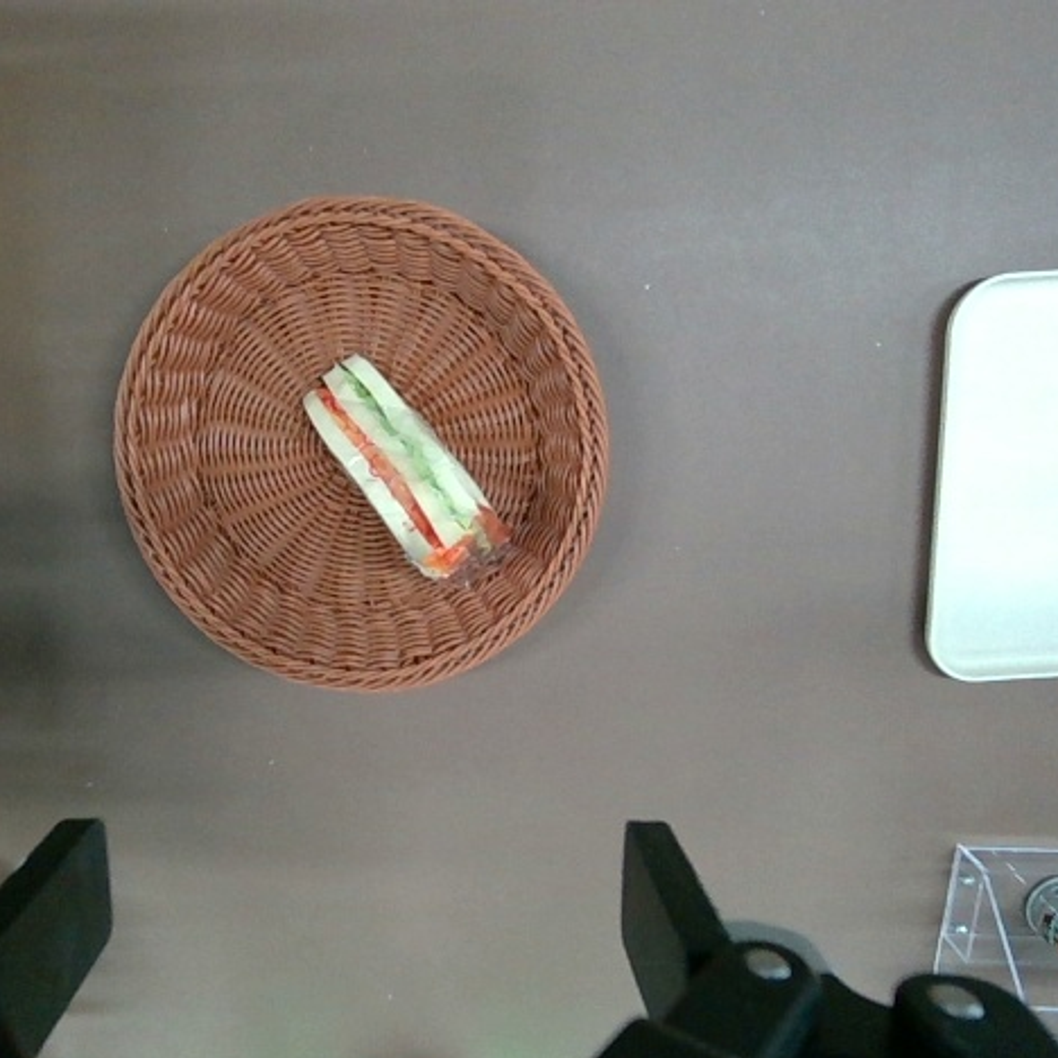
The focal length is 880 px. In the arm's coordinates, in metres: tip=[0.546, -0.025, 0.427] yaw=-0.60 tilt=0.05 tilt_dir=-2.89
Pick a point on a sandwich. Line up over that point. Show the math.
Sandwich: pixel (405, 469)
Where the gripper would land: (431, 536)
Gap right in the picture ≈ -0.015 m
Gap up in the picture ≈ 0.034 m
Picture right, in the arm's axes = (cos(yaw), sin(yaw)) = (cos(-0.60), sin(-0.60)) = (0.825, -0.565)
Picture up, in the arm's axes = (-sin(yaw), cos(yaw)) = (0.565, 0.825)
Move = gap right × picture right + gap up × picture up = -0.015 × (0.825, -0.565) + 0.034 × (0.565, 0.825) = (0.007, 0.037) m
Goal = tip + move = (0.546, -0.025) + (0.007, 0.037) = (0.553, 0.012) m
Distance to move = √(0.007² + 0.037²) = 0.038 m
Already lined up (within 0.02 m)? 0.038 ≥ 0.02, so no
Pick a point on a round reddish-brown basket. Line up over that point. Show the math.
Round reddish-brown basket: pixel (218, 545)
Where the gripper would land: (431, 536)
Gap right in the picture ≈ -0.143 m
Gap up in the picture ≈ -0.025 m
Picture right, in the arm's axes = (cos(yaw), sin(yaw)) = (cos(-0.60), sin(-0.60)) = (0.825, -0.565)
Picture up, in the arm's axes = (-sin(yaw), cos(yaw)) = (0.565, 0.825)
Move = gap right × picture right + gap up × picture up = -0.143 × (0.825, -0.565) + (-0.025) × (0.565, 0.825) = (-0.132, 0.060) m
Goal = tip + move = (0.546, -0.025) + (-0.132, 0.060) = (0.414, 0.035) m
Distance to move = √((-0.132)² + 0.060²) = 0.145 m
Already lined up (within 0.02 m)? 0.145 ≥ 0.02, so no
